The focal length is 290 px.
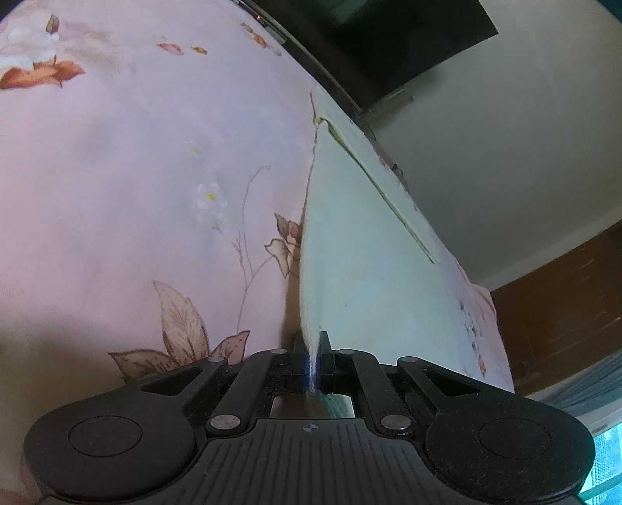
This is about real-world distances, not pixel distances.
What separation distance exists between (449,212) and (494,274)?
73.7 centimetres

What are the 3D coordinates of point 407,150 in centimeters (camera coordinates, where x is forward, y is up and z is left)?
(129.6, 57.5, -46.0)

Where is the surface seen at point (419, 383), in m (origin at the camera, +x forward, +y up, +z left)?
(0.077, -0.033, -0.031)

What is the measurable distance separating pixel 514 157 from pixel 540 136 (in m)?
0.23

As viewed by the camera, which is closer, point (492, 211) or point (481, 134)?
point (481, 134)

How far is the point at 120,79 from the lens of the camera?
0.307 feet

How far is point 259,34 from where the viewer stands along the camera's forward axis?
0.33 meters

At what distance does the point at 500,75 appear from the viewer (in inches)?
36.78

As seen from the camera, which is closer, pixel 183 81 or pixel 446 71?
pixel 183 81

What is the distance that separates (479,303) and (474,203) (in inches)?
30.90

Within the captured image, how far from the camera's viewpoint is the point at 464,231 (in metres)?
1.61

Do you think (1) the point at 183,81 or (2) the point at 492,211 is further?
(2) the point at 492,211

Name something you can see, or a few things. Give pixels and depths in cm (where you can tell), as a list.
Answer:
- pink floral bed sheet (135,155)
- pale mint-white small cloth (361,248)
- brown wooden panel (564,318)
- dark wall-mounted screen (388,39): 74.1 cm

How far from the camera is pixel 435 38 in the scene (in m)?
0.71

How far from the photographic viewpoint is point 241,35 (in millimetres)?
262

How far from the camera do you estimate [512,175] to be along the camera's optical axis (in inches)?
51.34

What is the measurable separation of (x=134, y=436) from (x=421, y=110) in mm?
1436

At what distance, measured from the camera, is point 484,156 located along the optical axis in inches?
49.51
